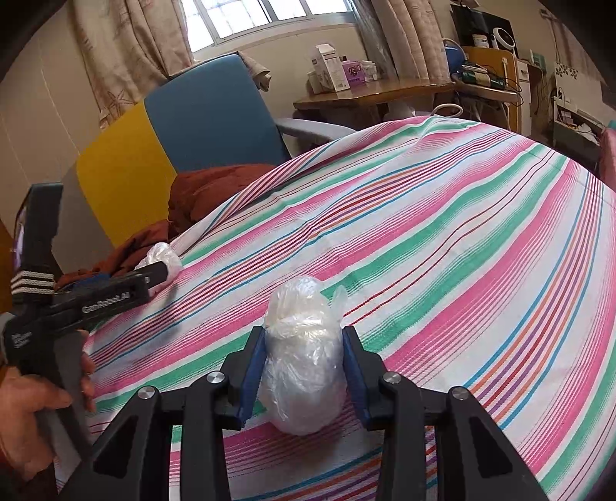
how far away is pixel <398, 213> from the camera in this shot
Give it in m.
approx. 0.181 m
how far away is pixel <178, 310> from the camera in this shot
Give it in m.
approx. 0.196 m
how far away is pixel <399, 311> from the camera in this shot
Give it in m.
approx. 0.126 m
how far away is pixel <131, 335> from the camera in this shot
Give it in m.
approx. 0.195 m
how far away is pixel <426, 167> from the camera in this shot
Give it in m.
approx. 0.214 m
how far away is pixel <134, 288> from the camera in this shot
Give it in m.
approx. 0.137 m
